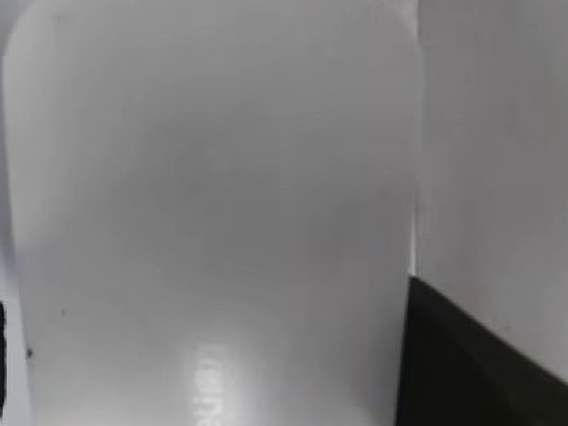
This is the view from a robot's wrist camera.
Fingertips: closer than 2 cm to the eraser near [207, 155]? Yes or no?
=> No
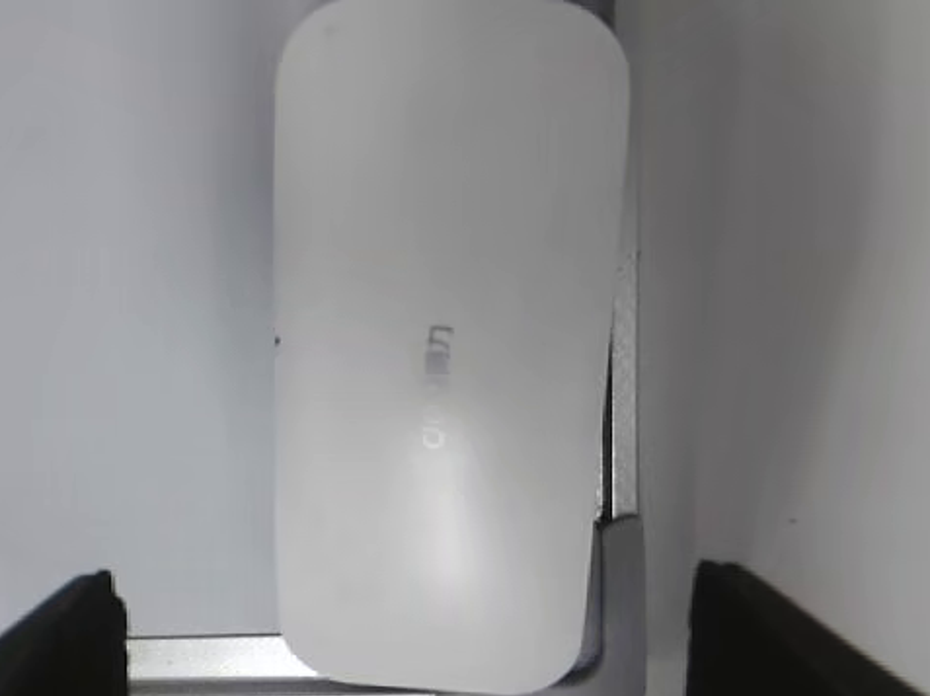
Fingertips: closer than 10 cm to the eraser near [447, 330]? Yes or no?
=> Yes
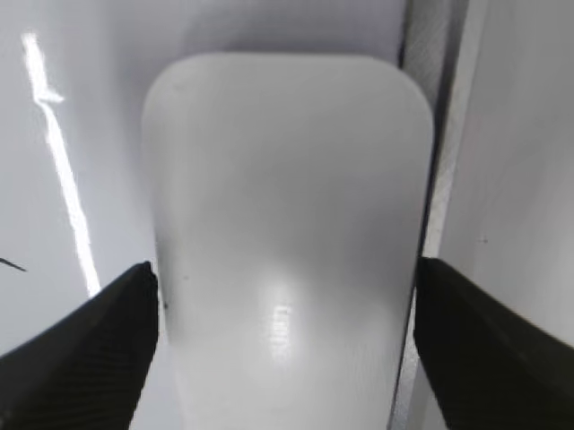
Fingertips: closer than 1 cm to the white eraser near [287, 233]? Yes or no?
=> No
